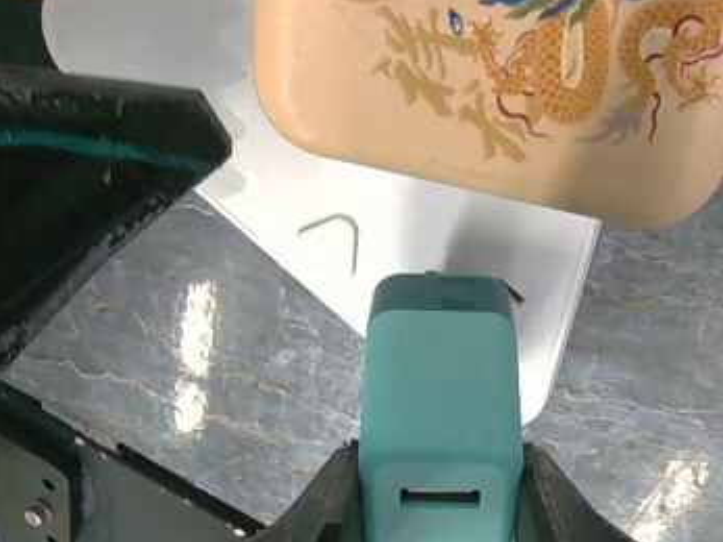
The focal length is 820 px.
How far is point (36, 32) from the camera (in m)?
0.183
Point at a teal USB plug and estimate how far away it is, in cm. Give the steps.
Location: (442, 434)
Edges: (361, 431), (519, 431)
Span in pixels = 519 - 361 = 158 px
True span ≈ 2.5 cm
Distance = focal length · true span / span in pixels = 820 · 2.5 / 158 = 13.0 cm
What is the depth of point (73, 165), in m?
0.122
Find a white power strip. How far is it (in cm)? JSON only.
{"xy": [155, 7], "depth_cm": 15.2}
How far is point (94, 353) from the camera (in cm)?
29.4
